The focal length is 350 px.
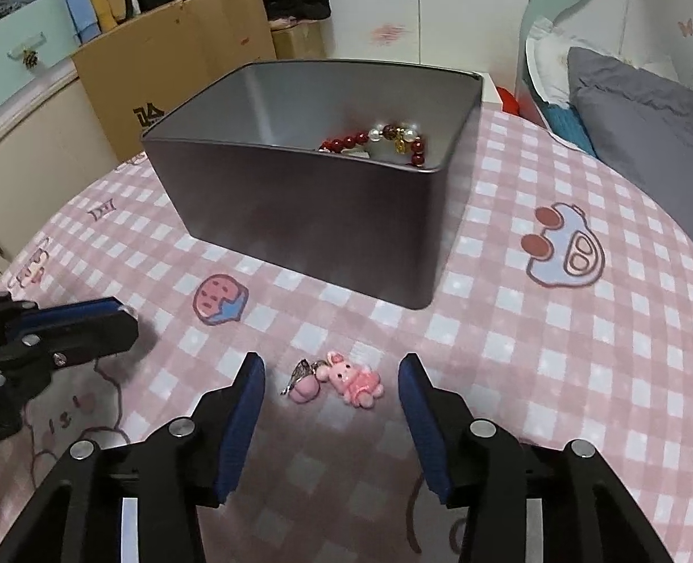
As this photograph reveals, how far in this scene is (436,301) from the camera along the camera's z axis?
14.4 centimetres

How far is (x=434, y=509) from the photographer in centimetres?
9.5

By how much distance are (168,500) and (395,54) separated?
1387 mm

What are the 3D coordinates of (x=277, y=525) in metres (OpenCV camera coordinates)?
(-0.022, 0.082, 0.095)

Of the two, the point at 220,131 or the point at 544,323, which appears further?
the point at 220,131

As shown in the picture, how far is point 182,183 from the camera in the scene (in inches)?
5.80

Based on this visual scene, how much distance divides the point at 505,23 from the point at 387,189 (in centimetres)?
129.7

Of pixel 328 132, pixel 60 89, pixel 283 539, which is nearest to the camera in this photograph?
pixel 283 539

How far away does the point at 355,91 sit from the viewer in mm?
172

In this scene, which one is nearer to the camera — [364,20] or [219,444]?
[219,444]

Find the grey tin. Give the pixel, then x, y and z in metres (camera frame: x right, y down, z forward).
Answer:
[308, 206], at (-0.013, -0.027, 0.122)

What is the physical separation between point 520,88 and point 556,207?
1173mm

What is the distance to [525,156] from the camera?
0.201 m

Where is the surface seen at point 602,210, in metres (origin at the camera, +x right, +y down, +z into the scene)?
(0.155, -0.042, 0.168)

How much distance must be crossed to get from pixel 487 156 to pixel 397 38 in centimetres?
116.8

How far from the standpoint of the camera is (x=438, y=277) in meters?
0.138

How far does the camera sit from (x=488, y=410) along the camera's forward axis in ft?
0.371

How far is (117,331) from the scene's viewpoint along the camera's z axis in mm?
122
